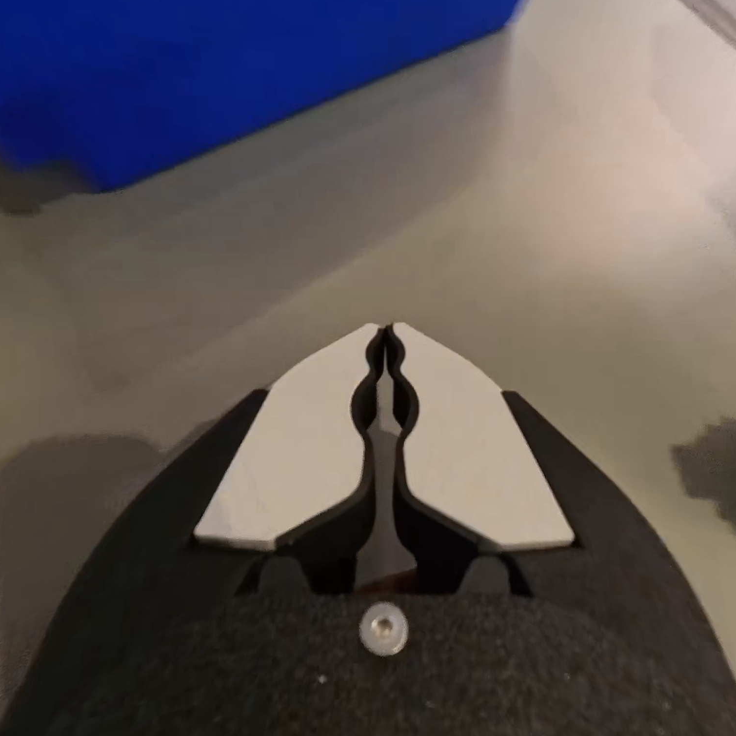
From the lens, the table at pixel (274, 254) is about 181 mm away.
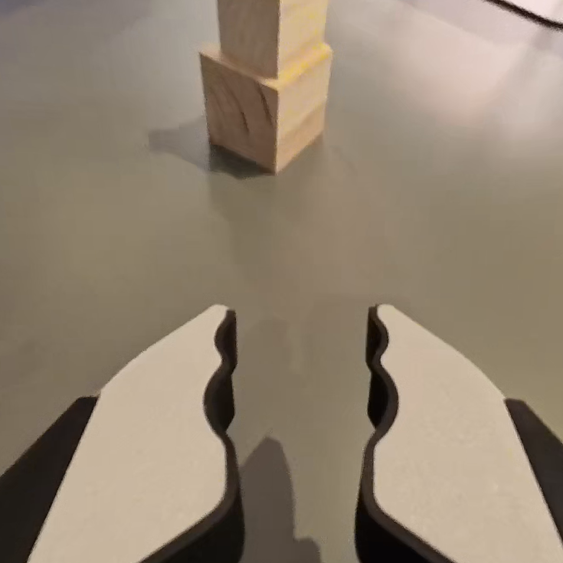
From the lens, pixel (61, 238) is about 251 mm away.
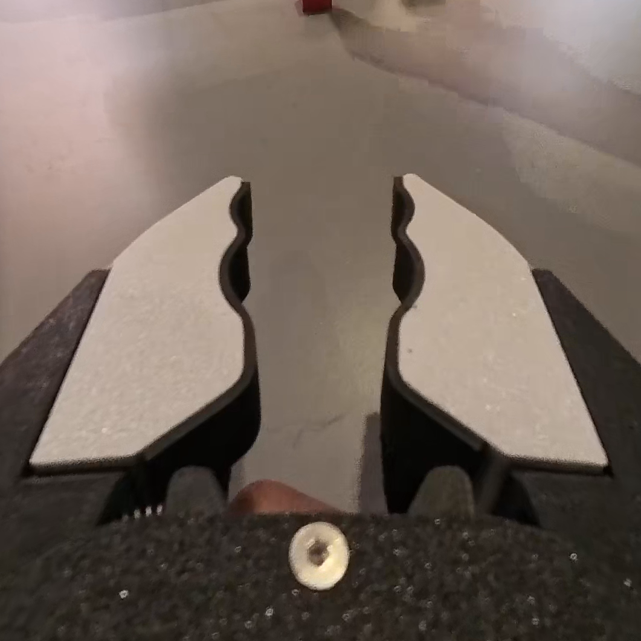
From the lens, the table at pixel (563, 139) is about 258 mm away.
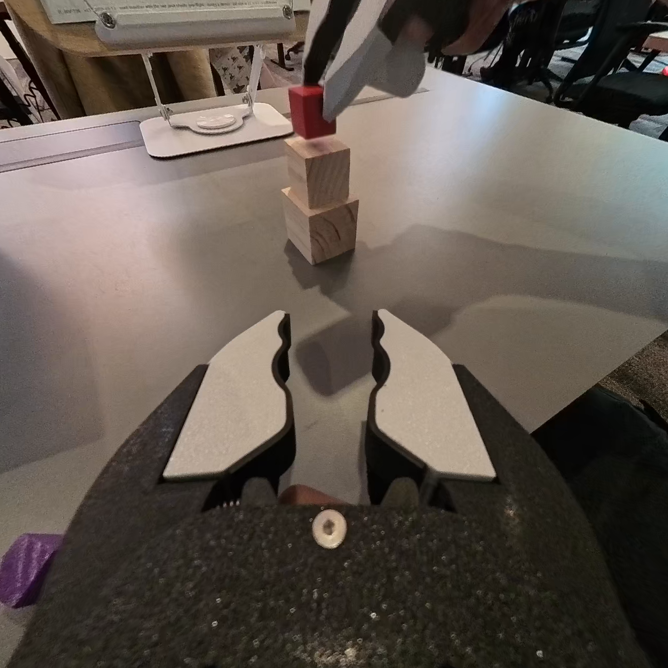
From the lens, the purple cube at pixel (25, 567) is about 119 mm away.
